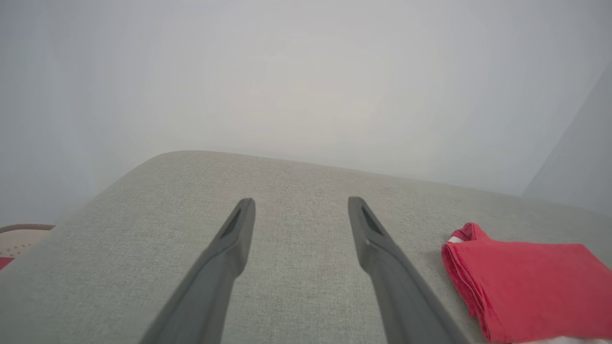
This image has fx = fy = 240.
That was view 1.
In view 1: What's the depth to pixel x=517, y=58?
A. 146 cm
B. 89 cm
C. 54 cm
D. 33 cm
C
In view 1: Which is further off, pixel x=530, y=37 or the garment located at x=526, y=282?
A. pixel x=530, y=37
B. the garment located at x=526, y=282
A
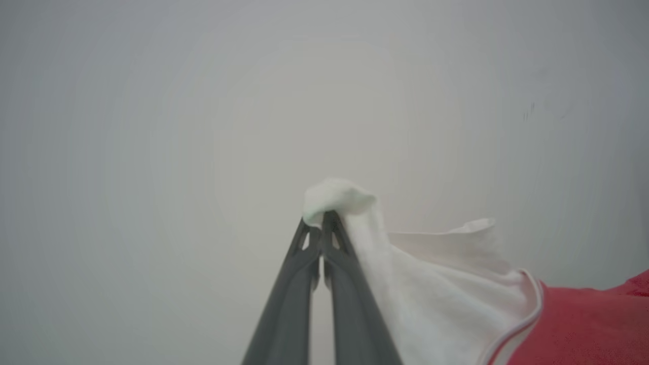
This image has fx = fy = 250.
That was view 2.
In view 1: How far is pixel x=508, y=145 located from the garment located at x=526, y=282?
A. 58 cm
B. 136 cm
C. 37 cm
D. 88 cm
A
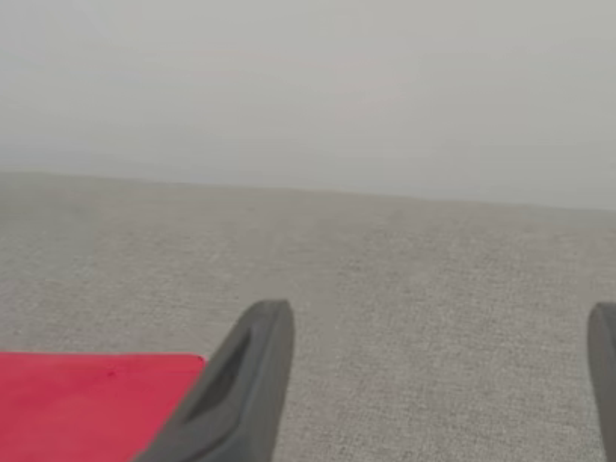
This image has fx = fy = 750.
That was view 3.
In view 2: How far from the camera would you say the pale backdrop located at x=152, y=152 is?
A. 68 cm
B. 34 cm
B
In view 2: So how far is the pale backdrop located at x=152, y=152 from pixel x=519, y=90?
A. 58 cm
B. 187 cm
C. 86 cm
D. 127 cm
A
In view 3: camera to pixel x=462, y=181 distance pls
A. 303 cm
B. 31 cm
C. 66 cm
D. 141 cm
C
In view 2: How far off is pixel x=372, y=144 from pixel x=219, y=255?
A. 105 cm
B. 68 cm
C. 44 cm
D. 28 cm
D
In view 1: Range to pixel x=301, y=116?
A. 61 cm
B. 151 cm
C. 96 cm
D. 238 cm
A
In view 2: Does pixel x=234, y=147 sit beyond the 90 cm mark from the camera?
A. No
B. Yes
A
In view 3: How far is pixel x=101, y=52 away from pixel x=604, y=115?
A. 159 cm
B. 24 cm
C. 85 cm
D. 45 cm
D
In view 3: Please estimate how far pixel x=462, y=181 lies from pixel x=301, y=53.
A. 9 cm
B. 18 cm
B
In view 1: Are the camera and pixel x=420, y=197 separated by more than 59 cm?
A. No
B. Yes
A
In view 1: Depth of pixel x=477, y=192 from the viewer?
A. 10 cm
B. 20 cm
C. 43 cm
C
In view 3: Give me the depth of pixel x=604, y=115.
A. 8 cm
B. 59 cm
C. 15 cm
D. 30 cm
B
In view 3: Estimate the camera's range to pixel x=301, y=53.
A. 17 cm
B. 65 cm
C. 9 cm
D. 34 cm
B
